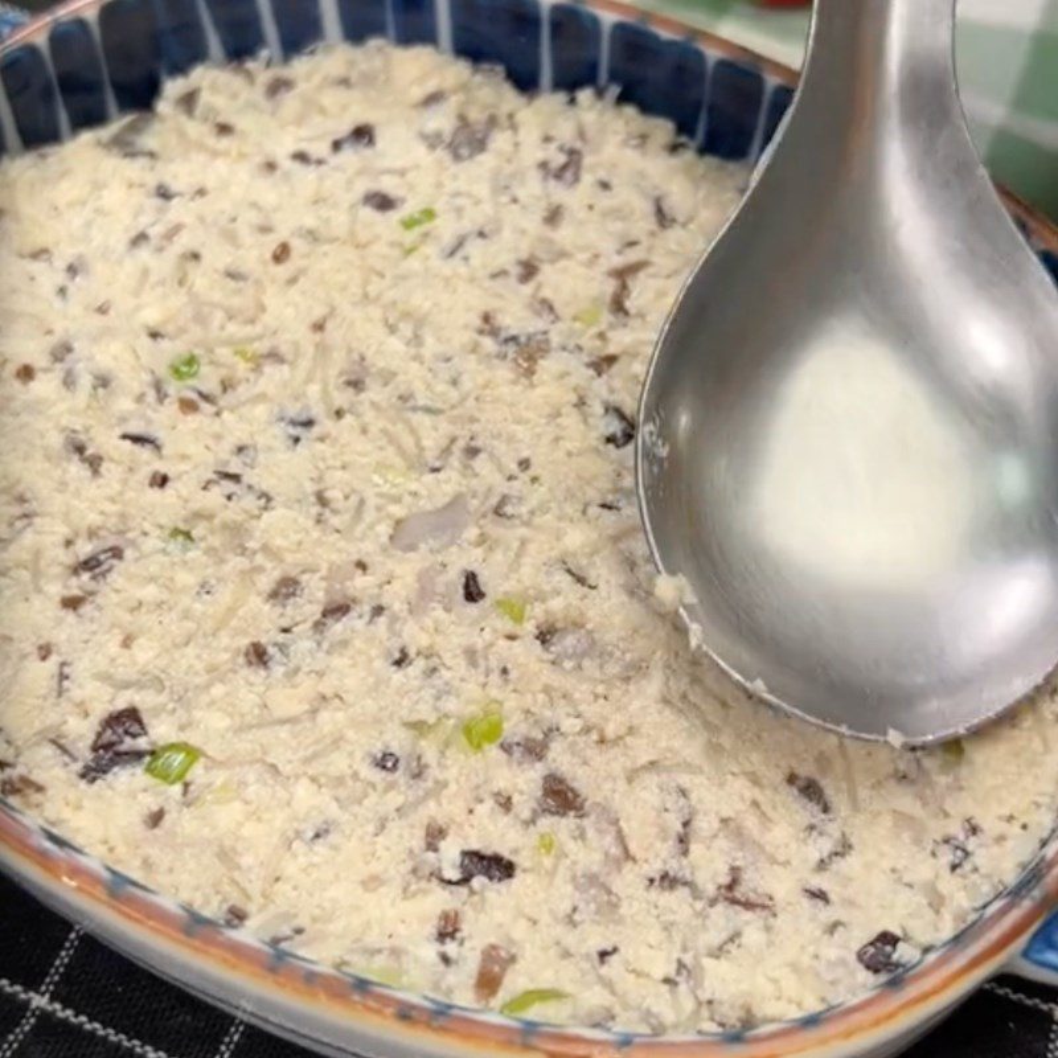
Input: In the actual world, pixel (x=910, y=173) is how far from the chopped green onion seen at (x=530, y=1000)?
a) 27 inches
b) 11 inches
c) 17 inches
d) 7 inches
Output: d)
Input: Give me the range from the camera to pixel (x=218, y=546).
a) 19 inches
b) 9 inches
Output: a)
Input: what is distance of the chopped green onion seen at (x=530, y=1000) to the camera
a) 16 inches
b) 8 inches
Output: a)
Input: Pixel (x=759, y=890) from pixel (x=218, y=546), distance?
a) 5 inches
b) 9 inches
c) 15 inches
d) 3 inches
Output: a)
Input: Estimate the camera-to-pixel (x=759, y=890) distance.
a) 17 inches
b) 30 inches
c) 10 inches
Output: a)
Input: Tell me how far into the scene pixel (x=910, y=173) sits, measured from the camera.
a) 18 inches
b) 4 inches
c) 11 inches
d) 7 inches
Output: a)
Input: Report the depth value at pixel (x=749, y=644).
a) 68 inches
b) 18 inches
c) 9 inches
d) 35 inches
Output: b)
